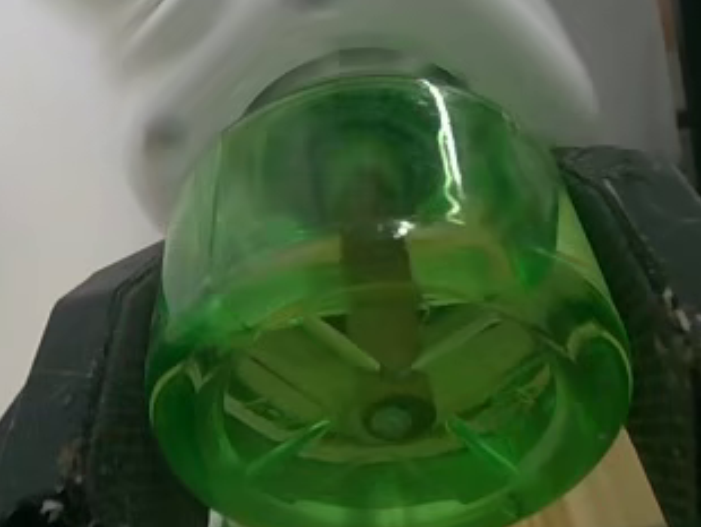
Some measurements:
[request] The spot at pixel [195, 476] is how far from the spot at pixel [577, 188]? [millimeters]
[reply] 45
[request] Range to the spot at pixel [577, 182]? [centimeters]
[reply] 8.8
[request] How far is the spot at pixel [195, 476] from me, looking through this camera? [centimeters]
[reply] 8.2
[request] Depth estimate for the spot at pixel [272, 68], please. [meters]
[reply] 0.094
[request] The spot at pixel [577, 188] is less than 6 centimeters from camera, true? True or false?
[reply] False
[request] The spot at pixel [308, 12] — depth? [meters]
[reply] 0.091
